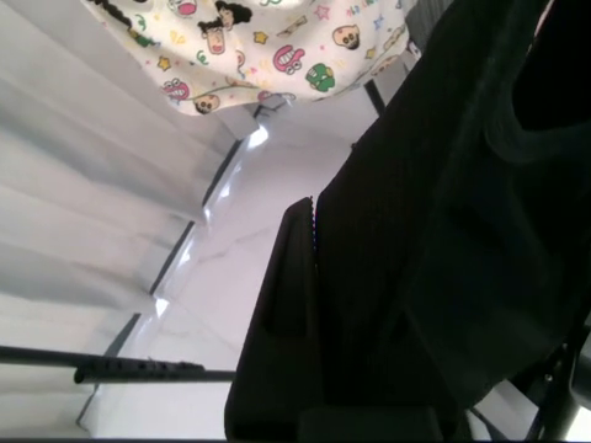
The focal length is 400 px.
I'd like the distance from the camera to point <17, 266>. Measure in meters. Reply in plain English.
1.15 m or so.
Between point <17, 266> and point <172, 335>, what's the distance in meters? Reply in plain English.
Best guess: 0.56 m.
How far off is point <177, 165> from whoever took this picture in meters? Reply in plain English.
Depth: 1.46 m.
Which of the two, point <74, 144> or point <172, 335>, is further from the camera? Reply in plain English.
It would be point <172, 335>.
